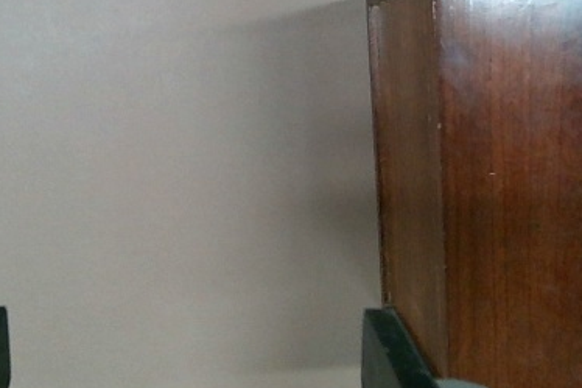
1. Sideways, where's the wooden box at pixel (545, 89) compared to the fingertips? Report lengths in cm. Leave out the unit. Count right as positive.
24.2
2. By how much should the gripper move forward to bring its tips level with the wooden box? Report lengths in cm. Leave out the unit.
27.3
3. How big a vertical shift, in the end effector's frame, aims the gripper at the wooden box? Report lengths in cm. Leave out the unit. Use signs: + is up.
5.5
